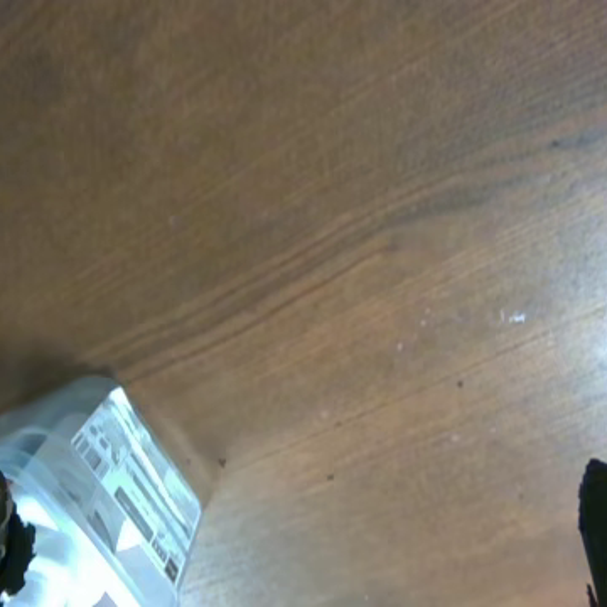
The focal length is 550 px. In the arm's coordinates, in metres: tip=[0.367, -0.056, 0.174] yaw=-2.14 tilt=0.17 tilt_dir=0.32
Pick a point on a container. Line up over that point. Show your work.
Container: at (108, 503)
Spot straight below the gripper: (327, 255)
Offset right in the picture ≈ -0.092 m
Offset up in the picture ≈ -0.103 m
Picture right, in the arm's axes = (cos(yaw), sin(yaw)) = (cos(-2.14), sin(-2.14)) = (-0.539, -0.842)
Picture up, in the arm's axes = (-sin(yaw), cos(yaw)) = (0.842, -0.539)
Move = offset right · picture right + offset up · picture up = -0.092 · (-0.539, -0.842) + (-0.103) · (0.842, -0.539) = (-0.037, 0.133) m
Target = tip + move = (0.367, -0.056) + (-0.037, 0.133) = (0.330, 0.077) m
Length of the move = √((-0.037)² + 0.133²) = 0.138 m
Lined up before the move (within 0.02 m)? 0.138 ≥ 0.02, so no
